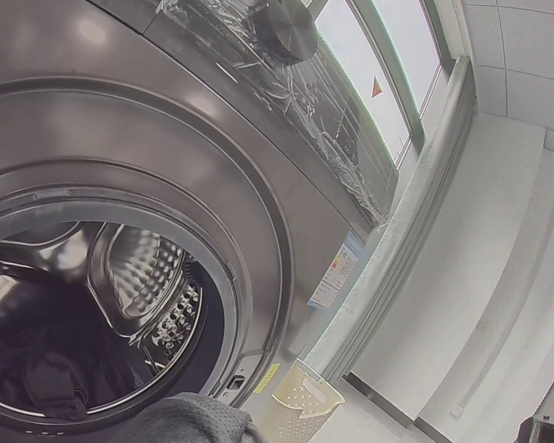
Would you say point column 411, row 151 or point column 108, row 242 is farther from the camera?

point column 411, row 151

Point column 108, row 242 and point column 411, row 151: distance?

~2.24 meters

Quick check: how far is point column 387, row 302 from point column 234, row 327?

~2.12 meters

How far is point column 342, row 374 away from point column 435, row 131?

~2.01 meters

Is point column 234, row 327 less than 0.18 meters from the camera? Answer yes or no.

no

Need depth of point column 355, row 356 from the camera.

~2.09 meters

